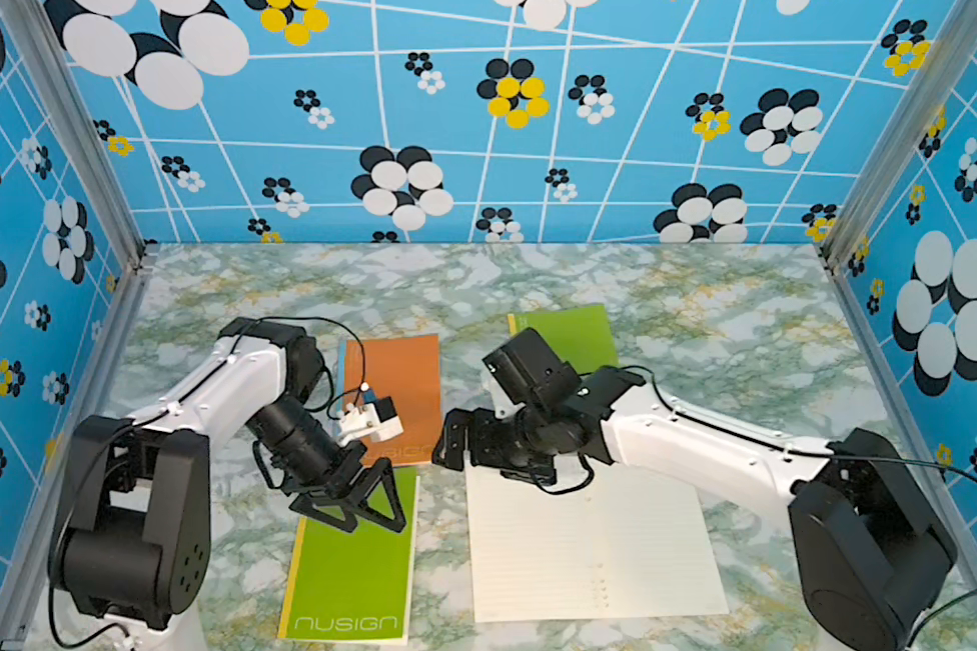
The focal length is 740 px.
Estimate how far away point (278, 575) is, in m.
0.888
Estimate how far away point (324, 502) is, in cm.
75.0
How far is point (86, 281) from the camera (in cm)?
114.7
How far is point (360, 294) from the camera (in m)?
1.172
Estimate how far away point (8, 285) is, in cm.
93.3
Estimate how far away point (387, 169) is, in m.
1.147
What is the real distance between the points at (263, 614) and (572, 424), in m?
0.457
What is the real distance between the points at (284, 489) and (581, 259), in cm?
64.7
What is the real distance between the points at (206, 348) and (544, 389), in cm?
60.1
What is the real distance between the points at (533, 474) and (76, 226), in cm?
78.2
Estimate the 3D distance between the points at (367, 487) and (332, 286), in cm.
49.9
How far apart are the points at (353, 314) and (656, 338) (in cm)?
46.6
